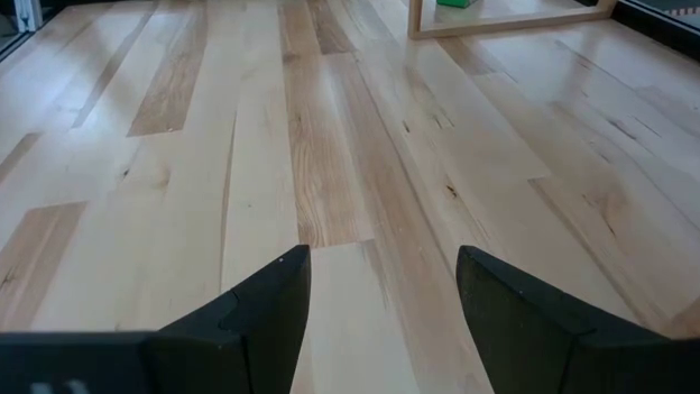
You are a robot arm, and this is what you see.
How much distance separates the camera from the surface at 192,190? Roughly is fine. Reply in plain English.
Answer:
The camera depth at the surface at 192,190 is 251 millimeters.
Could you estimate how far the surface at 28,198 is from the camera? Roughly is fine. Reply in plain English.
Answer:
Measured from the camera, the surface at 28,198 is 251 millimeters away.
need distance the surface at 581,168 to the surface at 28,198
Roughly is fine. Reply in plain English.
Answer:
A string stretched from the surface at 581,168 to the surface at 28,198 would measure 386 millimeters.
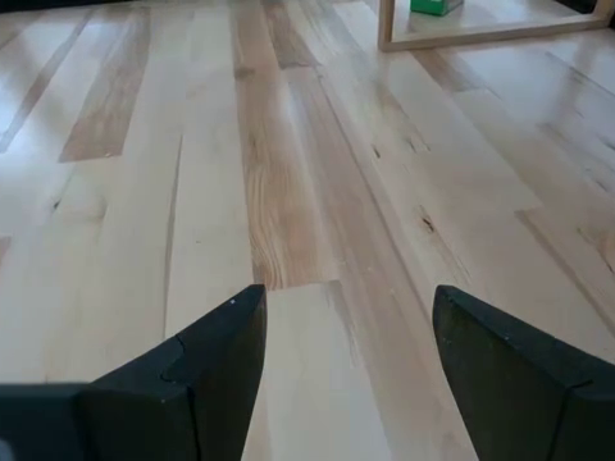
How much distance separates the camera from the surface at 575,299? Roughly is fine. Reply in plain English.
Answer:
The camera depth at the surface at 575,299 is 198 millimeters.
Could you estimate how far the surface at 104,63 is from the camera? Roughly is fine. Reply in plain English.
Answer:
Measured from the camera, the surface at 104,63 is 436 millimeters away.
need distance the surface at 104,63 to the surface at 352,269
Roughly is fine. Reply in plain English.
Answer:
A string stretched from the surface at 104,63 to the surface at 352,269 would measure 375 millimeters.
